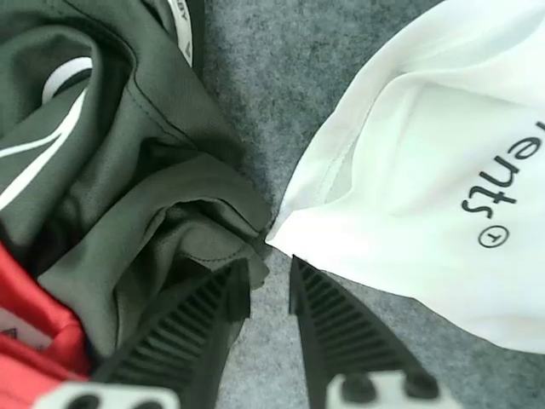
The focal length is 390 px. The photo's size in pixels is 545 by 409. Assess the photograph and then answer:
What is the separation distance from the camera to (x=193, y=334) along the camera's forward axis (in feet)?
0.32

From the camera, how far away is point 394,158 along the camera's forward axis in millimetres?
152

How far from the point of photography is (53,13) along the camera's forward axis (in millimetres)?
124

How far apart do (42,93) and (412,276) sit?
0.16 meters

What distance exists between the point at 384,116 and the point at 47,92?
120 millimetres

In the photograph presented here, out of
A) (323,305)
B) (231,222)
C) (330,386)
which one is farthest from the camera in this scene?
(231,222)

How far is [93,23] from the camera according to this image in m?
0.12

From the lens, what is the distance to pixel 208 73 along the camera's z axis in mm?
148

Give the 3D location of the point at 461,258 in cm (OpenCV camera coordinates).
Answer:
(8.6, 2.4, 16.9)

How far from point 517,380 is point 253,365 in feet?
0.44

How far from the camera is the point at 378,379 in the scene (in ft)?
0.25

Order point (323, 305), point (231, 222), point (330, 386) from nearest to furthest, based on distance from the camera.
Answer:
point (330, 386) → point (323, 305) → point (231, 222)

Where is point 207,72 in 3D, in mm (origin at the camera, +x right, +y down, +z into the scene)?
(-21, -49, 147)

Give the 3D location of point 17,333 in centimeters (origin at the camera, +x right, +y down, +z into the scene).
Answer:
(-7.4, 3.9, 11.7)

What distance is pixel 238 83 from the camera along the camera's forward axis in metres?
0.15

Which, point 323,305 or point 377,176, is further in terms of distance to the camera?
point 377,176

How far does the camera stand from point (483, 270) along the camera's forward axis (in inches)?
6.71

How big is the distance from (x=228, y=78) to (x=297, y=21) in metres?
0.03

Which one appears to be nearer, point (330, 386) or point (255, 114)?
point (330, 386)

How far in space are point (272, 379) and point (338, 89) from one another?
14.1cm

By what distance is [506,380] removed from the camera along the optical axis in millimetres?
195

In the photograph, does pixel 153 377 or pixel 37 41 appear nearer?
pixel 153 377
